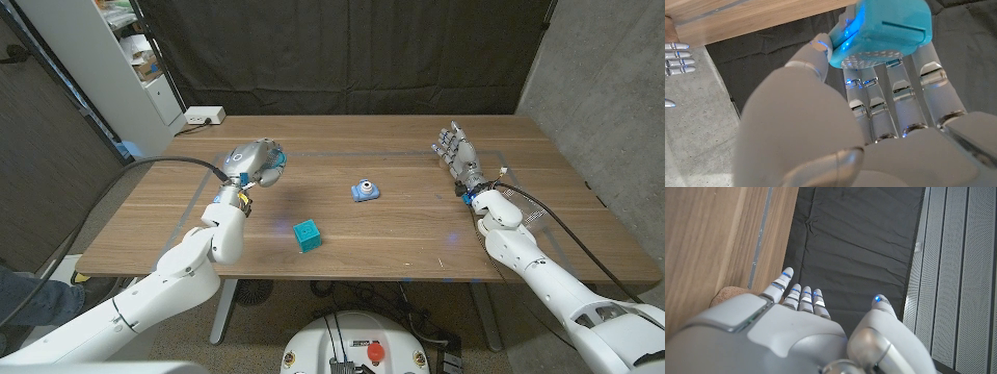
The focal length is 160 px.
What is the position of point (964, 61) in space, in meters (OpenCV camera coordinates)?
(0.532, -0.118, 0.608)

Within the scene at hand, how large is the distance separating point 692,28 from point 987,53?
106.3cm

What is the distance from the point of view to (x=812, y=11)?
601 mm

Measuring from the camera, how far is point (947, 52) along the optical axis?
0.618m

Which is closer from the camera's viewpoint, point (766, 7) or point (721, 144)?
point (766, 7)

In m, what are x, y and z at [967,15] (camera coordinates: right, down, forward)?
(0.506, -0.265, 0.569)

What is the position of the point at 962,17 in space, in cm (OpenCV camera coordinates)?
(49.1, -26.2, 57.5)

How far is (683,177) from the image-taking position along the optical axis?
0.842 m

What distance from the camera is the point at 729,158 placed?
1069mm

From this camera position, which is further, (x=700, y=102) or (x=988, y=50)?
(x=700, y=102)

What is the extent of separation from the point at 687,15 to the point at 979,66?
3.214ft

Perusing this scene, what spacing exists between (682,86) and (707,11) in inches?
24.23

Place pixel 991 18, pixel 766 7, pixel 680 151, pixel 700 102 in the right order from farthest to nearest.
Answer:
pixel 700 102 > pixel 680 151 > pixel 991 18 > pixel 766 7

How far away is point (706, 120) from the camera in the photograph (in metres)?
0.971

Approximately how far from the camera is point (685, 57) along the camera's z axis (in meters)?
0.467

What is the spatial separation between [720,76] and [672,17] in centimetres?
63.4

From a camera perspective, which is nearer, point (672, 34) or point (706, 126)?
point (672, 34)

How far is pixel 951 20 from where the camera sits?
1.930 feet

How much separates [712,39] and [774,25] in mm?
317

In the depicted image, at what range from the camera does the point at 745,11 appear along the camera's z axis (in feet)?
1.664

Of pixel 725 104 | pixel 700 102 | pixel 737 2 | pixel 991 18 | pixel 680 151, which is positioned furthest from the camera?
pixel 725 104

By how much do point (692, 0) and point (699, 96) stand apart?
0.722 metres

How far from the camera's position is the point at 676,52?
1.461 ft
